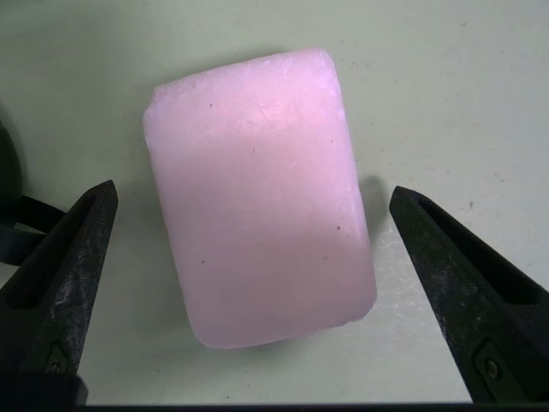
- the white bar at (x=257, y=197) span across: 0.058 m.
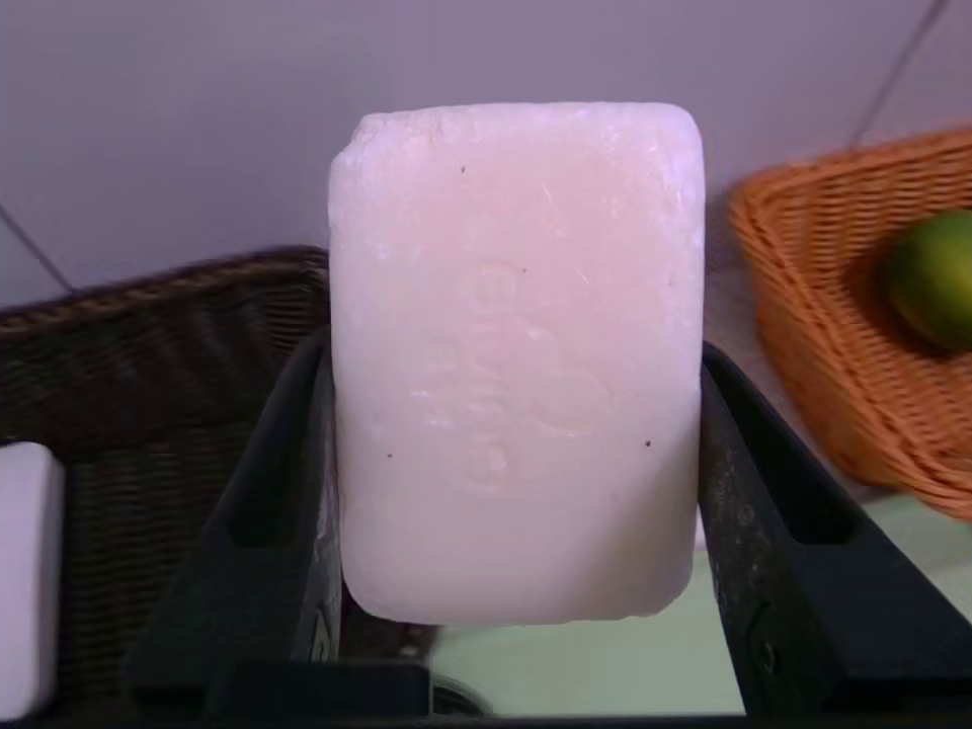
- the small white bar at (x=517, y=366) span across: 0.063 m.
